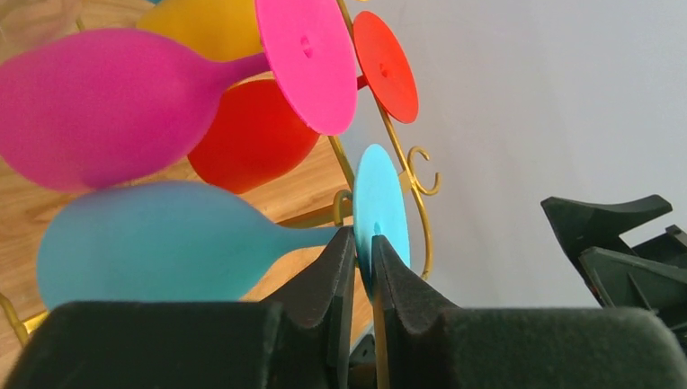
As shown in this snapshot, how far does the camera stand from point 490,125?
72.7cm

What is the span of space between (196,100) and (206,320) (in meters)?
0.17

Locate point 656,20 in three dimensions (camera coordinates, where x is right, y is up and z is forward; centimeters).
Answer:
(48.1, 26.8, 56.3)

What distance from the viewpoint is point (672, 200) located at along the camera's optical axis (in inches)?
24.11

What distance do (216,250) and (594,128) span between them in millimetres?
696

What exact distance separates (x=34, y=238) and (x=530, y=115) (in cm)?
72.4

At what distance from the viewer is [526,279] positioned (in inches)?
30.32

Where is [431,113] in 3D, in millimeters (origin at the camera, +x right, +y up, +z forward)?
(178, 164, 778)

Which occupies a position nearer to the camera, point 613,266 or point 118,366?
point 118,366

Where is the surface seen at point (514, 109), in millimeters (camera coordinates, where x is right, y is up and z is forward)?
(317, 158, 698)

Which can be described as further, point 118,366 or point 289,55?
point 289,55

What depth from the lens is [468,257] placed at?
821mm

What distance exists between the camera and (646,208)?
338 mm

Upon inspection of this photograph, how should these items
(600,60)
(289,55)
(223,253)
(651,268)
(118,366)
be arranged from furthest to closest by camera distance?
1. (600,60)
2. (651,268)
3. (223,253)
4. (289,55)
5. (118,366)

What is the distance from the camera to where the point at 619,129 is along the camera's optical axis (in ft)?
2.05

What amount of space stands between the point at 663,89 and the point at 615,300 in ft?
1.62

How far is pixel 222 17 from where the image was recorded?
263mm

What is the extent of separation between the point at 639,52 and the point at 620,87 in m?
0.06

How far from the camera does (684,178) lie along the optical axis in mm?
595

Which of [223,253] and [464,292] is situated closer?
[223,253]

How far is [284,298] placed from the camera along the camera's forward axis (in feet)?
0.28

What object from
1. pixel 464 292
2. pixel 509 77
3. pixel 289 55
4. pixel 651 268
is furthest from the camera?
pixel 464 292

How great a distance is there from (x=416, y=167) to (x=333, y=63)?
2.210 ft
